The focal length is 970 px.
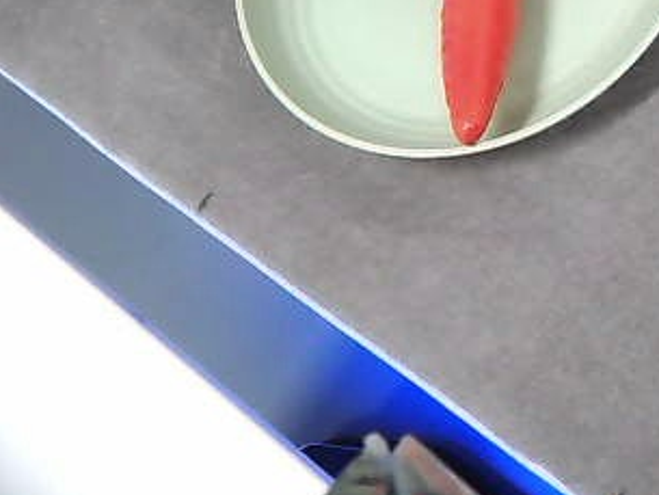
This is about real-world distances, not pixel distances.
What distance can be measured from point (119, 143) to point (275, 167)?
82mm

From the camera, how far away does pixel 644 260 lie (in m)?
0.359

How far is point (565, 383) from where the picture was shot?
0.355 metres

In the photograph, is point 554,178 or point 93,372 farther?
point 93,372

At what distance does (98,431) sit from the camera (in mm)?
419

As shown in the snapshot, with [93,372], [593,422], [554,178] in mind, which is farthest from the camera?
[93,372]

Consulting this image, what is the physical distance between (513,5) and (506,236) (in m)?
0.094

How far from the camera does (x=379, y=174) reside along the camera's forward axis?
41.2cm

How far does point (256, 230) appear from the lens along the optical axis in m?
0.424

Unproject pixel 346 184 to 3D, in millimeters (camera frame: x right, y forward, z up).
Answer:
(7, 416, 27)

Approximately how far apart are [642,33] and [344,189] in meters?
0.135

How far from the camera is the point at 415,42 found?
422mm

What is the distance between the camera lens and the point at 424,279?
0.389 m

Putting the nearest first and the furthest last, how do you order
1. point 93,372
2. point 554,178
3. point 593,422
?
point 593,422 < point 554,178 < point 93,372

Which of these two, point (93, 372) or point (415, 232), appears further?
point (93, 372)

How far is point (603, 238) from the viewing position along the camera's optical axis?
1.205 feet

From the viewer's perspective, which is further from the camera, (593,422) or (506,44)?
(506,44)

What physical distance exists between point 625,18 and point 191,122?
19.7 centimetres

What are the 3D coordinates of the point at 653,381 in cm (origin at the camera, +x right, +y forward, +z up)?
(11.7, 34.4, -4.8)

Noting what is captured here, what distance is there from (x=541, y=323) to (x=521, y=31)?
12.6 cm

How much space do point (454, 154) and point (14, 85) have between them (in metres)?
0.245

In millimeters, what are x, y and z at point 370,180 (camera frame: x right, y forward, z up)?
(17, 413, 28)

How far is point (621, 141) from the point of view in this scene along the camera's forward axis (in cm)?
37.7
